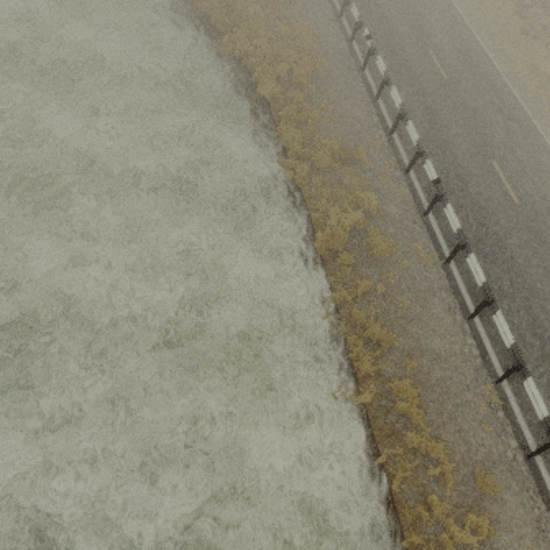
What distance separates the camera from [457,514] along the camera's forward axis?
10327 millimetres

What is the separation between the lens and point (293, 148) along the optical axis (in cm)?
1734

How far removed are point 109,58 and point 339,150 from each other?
336 inches

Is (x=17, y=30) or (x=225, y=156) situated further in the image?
(x=17, y=30)

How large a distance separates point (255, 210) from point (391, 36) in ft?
42.7

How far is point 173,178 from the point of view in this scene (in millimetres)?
16031

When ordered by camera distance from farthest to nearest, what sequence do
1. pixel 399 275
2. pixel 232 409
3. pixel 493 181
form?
pixel 493 181
pixel 399 275
pixel 232 409

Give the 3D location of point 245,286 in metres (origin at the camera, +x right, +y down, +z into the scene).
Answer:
(-0.75, 0.38, 13.88)

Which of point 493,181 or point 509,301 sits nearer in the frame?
point 509,301

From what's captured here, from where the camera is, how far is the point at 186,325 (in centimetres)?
1272

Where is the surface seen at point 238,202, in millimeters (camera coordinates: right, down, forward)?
(-1023, -1991, 15883)

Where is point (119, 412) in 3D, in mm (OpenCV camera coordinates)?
(-3263, 2943, 10869)

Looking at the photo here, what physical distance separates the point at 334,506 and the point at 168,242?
8.01m

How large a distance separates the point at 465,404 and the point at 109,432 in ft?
27.0

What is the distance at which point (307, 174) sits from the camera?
16951 mm

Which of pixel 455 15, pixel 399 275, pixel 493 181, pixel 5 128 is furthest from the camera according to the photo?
pixel 455 15

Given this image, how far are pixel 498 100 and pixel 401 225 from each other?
33.8 ft

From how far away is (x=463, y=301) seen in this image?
14511mm

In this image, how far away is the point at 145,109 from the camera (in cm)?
1782

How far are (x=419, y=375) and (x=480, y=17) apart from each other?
23.7 m

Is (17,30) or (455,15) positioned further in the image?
(455,15)

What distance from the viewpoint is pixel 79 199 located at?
14682 millimetres

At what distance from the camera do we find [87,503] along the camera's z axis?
9.52 m
